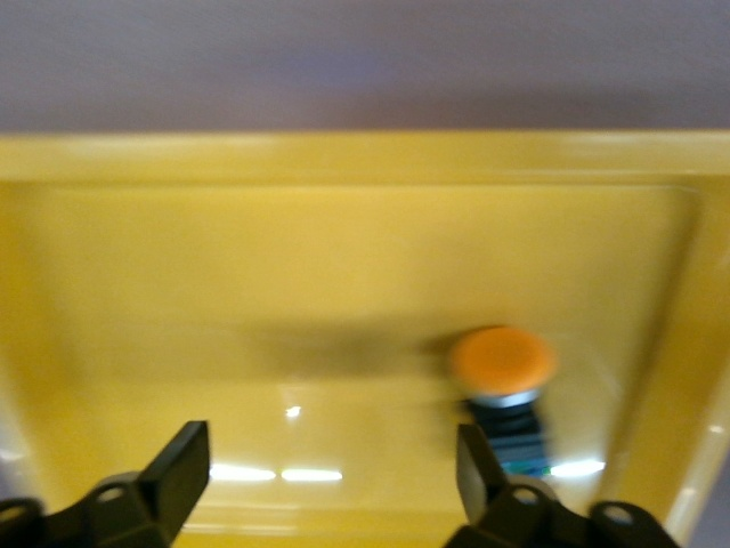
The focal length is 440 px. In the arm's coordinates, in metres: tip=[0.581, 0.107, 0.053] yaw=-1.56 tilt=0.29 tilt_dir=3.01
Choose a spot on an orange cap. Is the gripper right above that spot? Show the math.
Orange cap: at (495, 360)
Where the gripper would land: (349, 352)
Gap right in the image: about 0.066 m
Gap up in the image: about 0.009 m
Image right, in the arm's axes = (cos(yaw), sin(yaw)) = (cos(-1.56), sin(-1.56)) = (0.011, -1.000)
Image up, in the arm's axes = (-sin(yaw), cos(yaw)) = (1.000, 0.011)
Move = gap right * image right + gap up * image up = 0.066 * (0.011, -1.000) + 0.009 * (1.000, 0.011) = (0.010, -0.066) m
Goal = tip + move = (0.581, 0.107) + (0.010, -0.066) = (0.591, 0.041) m
Distance to move = sqrt(0.010^2 + (-0.066)^2) = 0.067 m
Lined up (within 0.02 m)? 0.067 >= 0.02, so no
